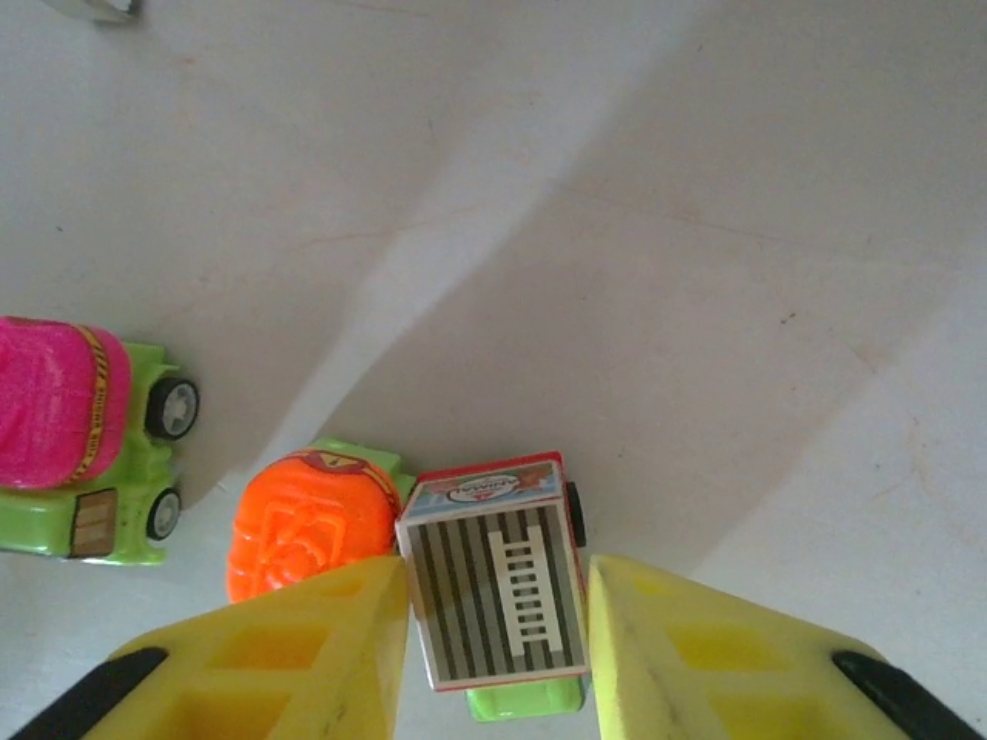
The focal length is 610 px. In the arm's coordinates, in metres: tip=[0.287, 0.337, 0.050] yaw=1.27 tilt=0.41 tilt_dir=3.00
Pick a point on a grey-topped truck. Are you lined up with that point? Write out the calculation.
Grey-topped truck: at (486, 555)
Spot straight below the gripper: (499, 586)
Error right in the picture ≈ -0.002 m
Error up in the picture ≈ 0.004 m
Picture right, in the arm's axes = (cos(yaw), sin(yaw)) = (cos(1.27), sin(1.27)) = (0.296, 0.955)
Picture up, in the arm's axes = (-sin(yaw), cos(yaw)) = (-0.955, 0.296)
Move = error right × picture right + error up × picture up = -0.002 × (0.296, 0.955) + 0.004 × (-0.955, 0.296) = (-0.004, -0.001) m
New position = tip + move = (0.287, 0.337) + (-0.004, -0.001) = (0.283, 0.336) m
Length of the move = √((-0.004)² + (-0.001)²) = 0.004 m
Lined up (within 0.02 m)? 0.004 < 0.02, so yes
